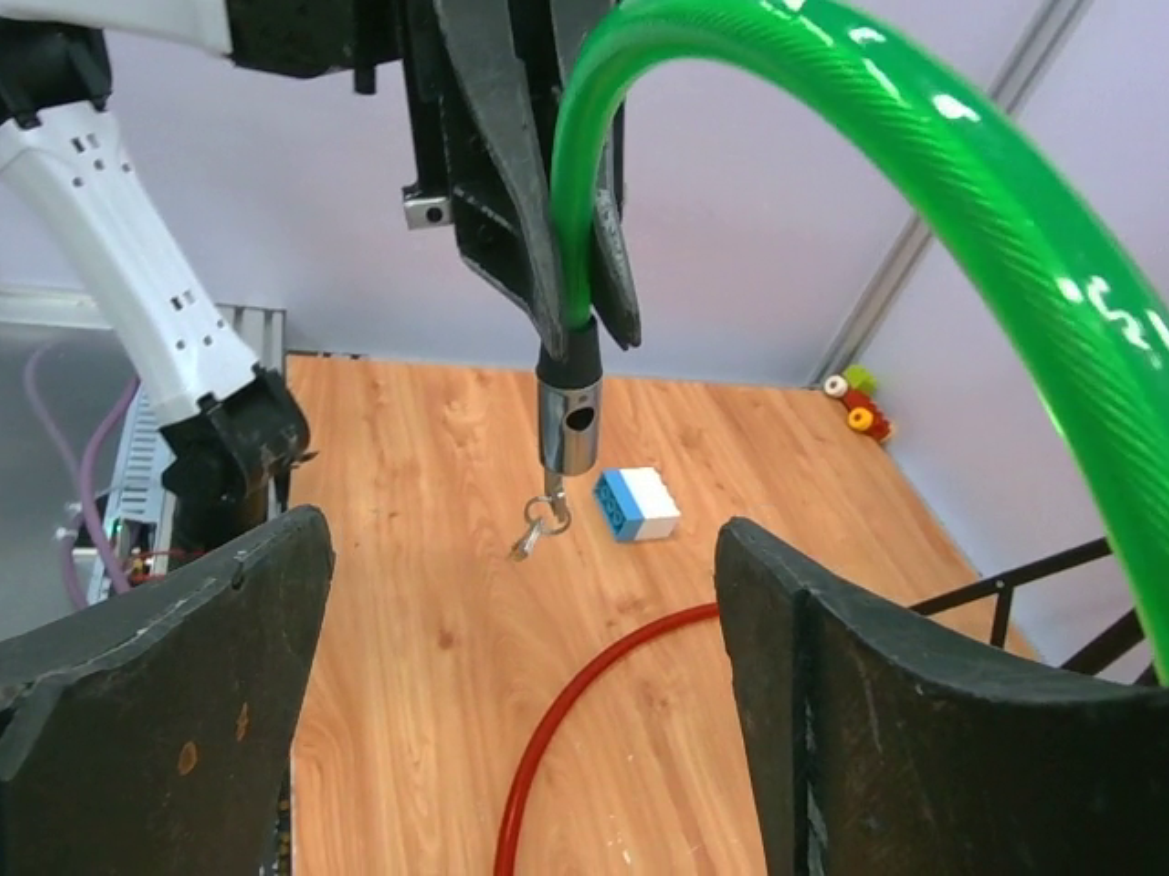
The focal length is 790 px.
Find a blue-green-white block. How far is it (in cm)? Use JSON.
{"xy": [636, 504], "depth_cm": 72.7}
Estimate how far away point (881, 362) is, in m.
1.019
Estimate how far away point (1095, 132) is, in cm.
76.7
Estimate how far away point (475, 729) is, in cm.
55.4
